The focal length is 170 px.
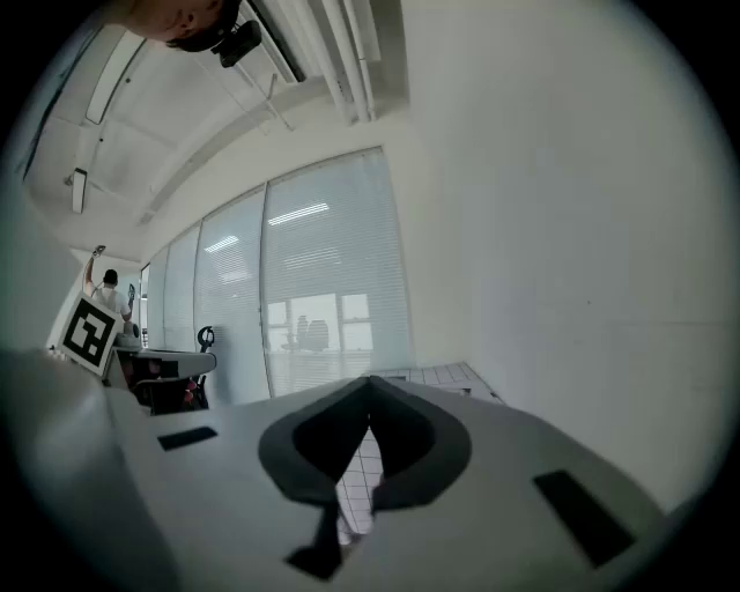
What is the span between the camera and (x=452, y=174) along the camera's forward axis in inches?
27.17

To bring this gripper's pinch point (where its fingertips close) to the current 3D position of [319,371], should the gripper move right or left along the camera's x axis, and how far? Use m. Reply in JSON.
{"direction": "left", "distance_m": 0.325}

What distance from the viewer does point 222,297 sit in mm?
1288

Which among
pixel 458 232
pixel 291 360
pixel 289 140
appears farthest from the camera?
pixel 289 140

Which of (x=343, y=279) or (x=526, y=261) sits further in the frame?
(x=343, y=279)

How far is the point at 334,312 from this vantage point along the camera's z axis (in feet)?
3.559

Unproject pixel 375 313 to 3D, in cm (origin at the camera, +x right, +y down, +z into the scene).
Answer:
(3.1, 11.7, 103.4)

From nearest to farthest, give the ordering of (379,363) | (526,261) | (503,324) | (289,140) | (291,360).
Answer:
(526,261), (503,324), (379,363), (291,360), (289,140)

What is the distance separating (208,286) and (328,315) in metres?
1.345

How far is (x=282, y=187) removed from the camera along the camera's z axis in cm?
124.8

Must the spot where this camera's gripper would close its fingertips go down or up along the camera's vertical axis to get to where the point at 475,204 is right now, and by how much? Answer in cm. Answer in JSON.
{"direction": "up", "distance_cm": 39.1}

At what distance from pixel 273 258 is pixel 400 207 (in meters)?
0.976

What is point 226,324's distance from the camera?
49.63 inches

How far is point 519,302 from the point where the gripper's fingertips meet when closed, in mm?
509

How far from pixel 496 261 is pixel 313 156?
5.005 feet

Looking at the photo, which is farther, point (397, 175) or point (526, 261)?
point (397, 175)

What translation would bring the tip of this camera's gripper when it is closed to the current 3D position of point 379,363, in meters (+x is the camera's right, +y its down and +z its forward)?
(0.066, 0.363, 0.900)

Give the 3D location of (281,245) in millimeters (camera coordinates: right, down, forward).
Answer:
(-658, -363, 1198)

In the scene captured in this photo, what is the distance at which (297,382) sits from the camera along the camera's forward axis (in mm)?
1101

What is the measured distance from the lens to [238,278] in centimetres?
125.5

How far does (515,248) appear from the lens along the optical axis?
0.383 metres

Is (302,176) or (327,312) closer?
(327,312)

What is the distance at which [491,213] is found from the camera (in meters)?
0.461

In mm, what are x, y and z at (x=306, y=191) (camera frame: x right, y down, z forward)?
(-484, -794, 1191)

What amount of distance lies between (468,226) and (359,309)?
0.735 meters

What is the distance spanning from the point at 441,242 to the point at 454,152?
489mm

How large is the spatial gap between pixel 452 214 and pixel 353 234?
1.995 feet
